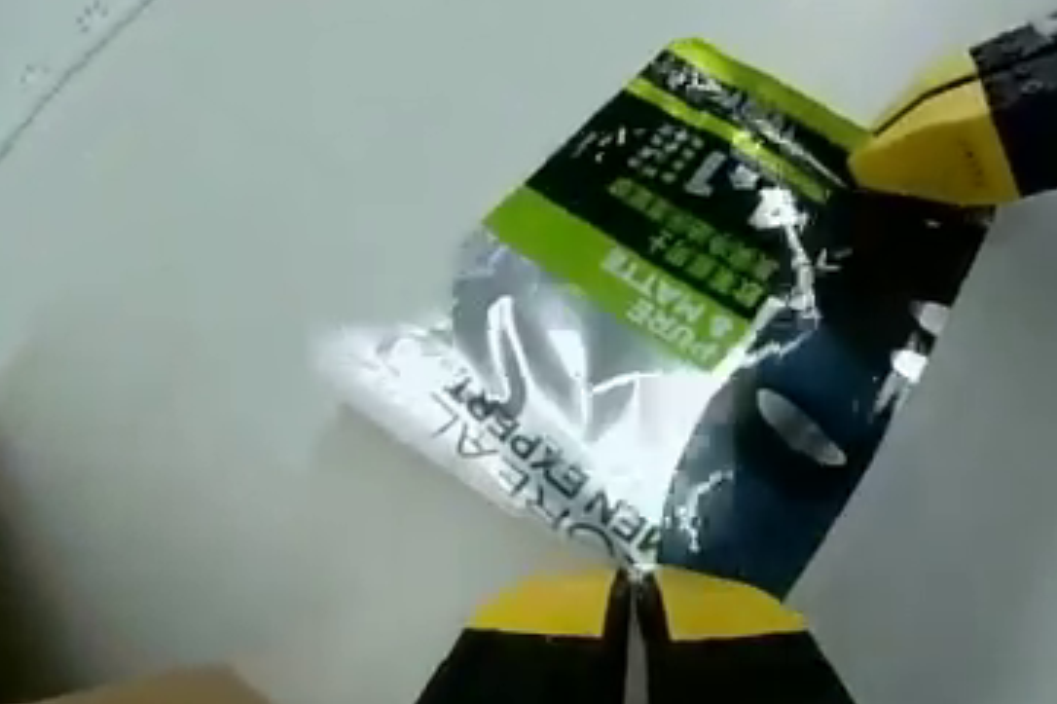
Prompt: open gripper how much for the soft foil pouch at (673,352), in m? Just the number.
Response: 0.114

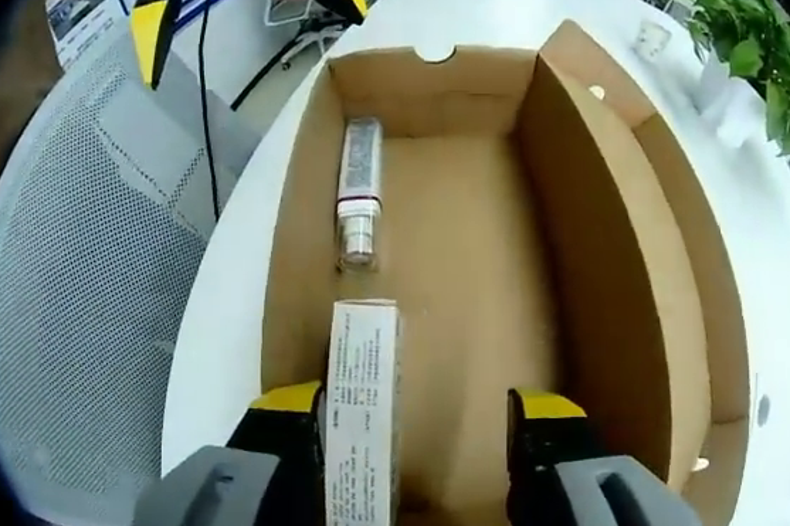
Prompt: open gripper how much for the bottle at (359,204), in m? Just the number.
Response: 0.027

